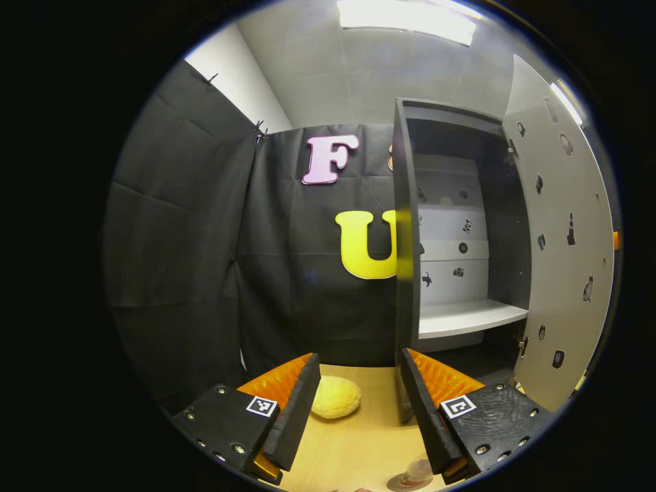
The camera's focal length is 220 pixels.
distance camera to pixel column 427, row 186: 705 mm
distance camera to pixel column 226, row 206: 1173 mm
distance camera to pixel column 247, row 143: 1317 mm
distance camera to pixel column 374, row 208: 985 mm
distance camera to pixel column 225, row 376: 898 mm
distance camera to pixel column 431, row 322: 452 mm
